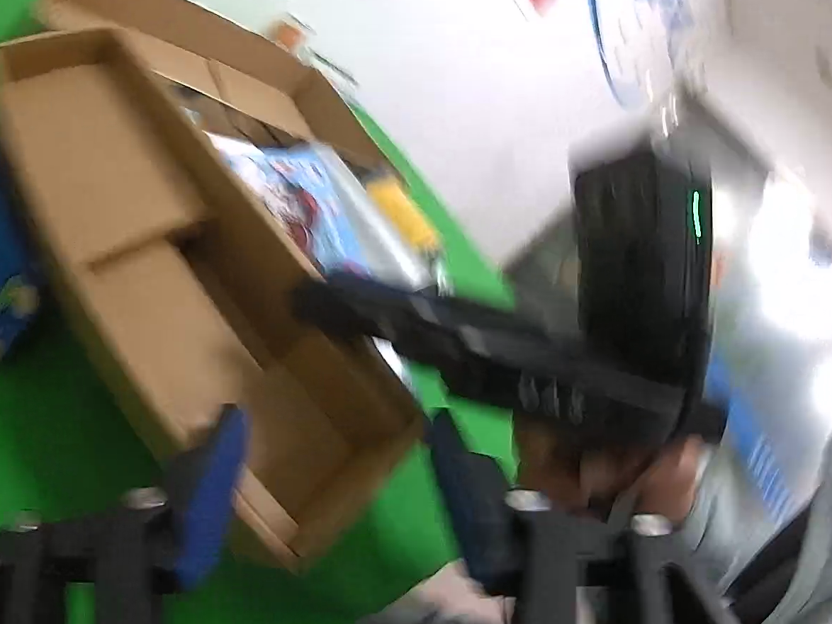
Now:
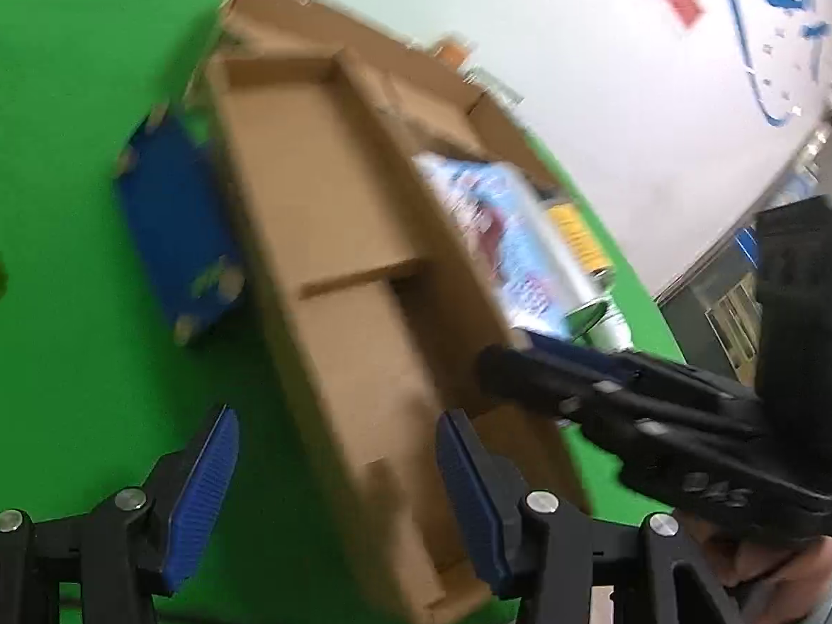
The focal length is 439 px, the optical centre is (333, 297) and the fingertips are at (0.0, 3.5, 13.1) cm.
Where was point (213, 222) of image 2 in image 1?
[7, 231]
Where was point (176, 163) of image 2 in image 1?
out of view
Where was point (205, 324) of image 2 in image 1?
[10, 341]
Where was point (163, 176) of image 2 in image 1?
out of view
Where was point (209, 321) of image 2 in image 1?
[13, 337]
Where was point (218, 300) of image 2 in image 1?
[18, 315]
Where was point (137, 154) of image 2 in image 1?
out of view
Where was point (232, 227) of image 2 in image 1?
[21, 224]
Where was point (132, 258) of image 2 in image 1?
out of view
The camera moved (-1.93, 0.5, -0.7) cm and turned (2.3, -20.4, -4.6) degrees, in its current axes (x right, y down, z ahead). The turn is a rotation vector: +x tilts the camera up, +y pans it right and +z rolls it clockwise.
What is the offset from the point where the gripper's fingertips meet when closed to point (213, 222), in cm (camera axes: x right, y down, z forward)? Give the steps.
Same point in image 1: (7, 231)
Lens distortion: too large to triangulate
Estimated depth ≈ 17.9 cm
Right of the camera ≈ -5.1 cm
Down from the camera ≈ -3.2 cm
From the fingertips = (right, down, depth) - fingertips = (-5.1, -3.2, 17.9) - (0.0, 3.5, 13.1) = (-5.1, -6.7, 4.8) cm
Is that point where the fingertips would close? no
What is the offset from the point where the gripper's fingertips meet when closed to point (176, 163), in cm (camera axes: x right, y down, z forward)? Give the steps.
Same point in image 1: out of view, so can't triangulate
Estimated depth ≈ 19.3 cm
Right of the camera ≈ -7.5 cm
Down from the camera ≈ -6.4 cm
From the fingertips = (right, down, depth) - fingertips = (-7.5, -6.4, 19.3) - (0.0, 3.5, 13.1) = (-7.5, -9.9, 6.2) cm
Is that point where the fingertips would close? no
